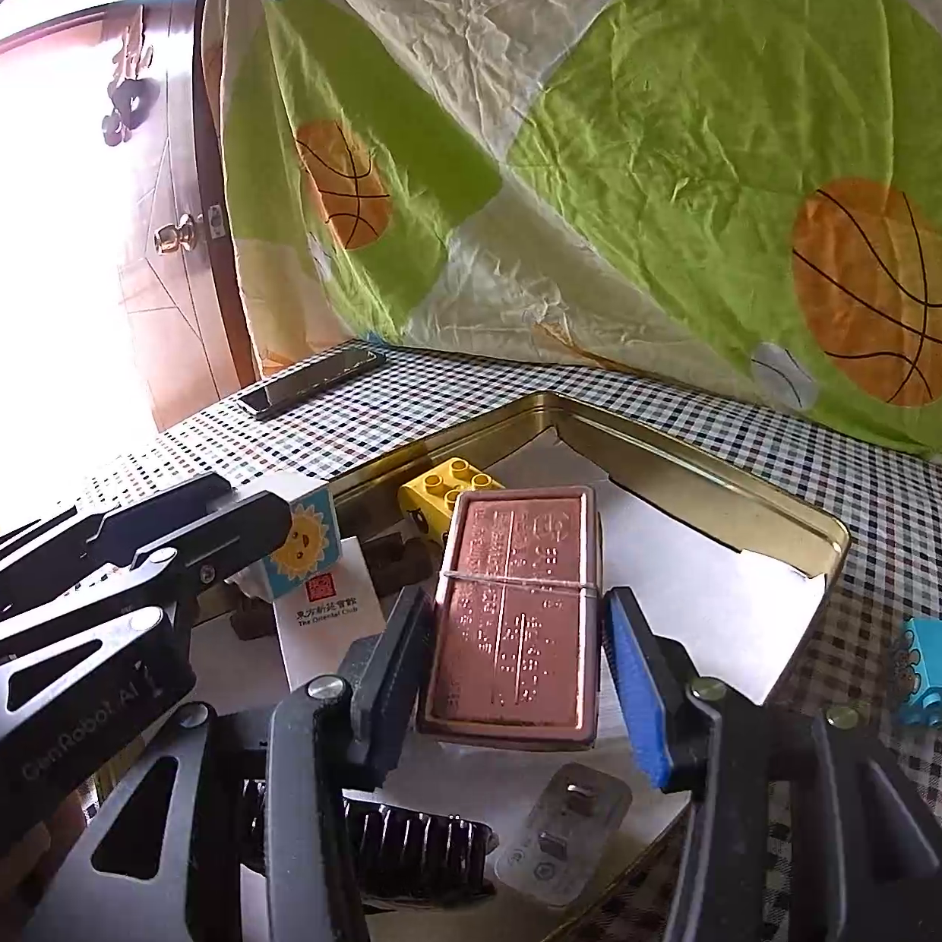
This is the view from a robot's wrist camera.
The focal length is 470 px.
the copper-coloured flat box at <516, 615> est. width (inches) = 1.6
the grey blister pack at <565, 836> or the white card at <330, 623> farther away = white card
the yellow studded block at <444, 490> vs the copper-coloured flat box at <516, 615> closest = copper-coloured flat box
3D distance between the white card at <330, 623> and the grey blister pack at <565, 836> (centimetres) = 10.9
